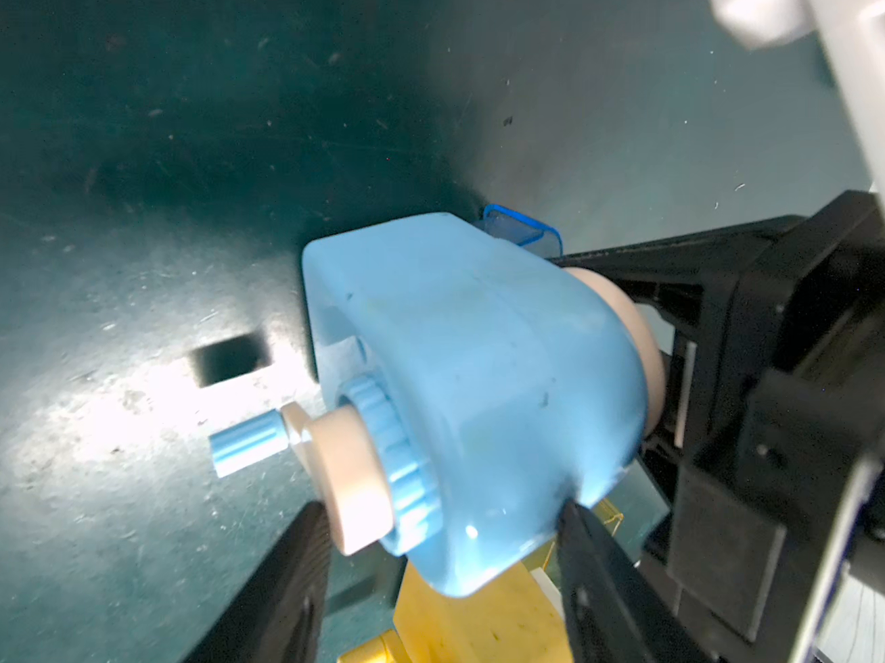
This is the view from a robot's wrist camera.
Operator: distance gripper fingertips→the sharpener near [478, 386]? Measure in millimetres. Leave out the unit.
Robot: 34
